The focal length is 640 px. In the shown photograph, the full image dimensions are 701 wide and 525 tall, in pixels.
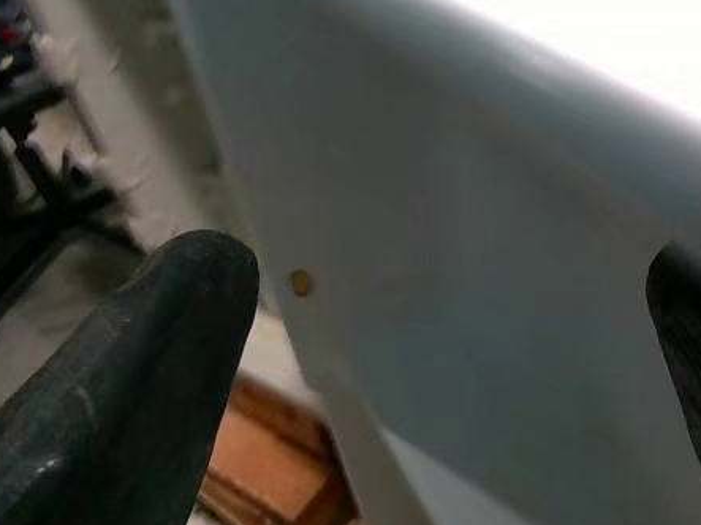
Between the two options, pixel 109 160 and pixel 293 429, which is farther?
pixel 293 429

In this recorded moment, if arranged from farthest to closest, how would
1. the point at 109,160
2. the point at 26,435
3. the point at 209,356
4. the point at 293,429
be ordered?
the point at 293,429 → the point at 109,160 → the point at 209,356 → the point at 26,435

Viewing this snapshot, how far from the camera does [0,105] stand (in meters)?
1.024

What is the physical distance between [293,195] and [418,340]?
91 mm

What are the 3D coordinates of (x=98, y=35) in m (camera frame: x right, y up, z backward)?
(-0.231, 0.210, -0.600)

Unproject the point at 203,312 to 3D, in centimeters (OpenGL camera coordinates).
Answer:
(-1.8, -0.6, -8.0)

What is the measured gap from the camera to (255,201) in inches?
9.69

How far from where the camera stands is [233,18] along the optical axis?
19.3cm

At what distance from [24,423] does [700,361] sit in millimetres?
75

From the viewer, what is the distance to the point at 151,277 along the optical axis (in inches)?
3.04

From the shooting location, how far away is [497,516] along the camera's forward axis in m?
0.236

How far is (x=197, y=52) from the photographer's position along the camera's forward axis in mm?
207

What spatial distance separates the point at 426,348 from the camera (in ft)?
0.938

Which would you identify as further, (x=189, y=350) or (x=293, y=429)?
(x=293, y=429)

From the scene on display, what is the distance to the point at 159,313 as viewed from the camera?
72 millimetres

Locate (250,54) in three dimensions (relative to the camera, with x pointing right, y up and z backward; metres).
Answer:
(-0.031, 0.066, -0.202)

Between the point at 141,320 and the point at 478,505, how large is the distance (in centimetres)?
20.3

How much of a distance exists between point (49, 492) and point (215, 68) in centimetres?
17.2

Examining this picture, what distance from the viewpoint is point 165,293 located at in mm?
75

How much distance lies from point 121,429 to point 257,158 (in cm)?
17.8

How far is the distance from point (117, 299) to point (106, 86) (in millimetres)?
611

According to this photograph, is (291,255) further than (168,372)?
Yes

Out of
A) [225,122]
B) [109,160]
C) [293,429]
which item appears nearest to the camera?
[225,122]
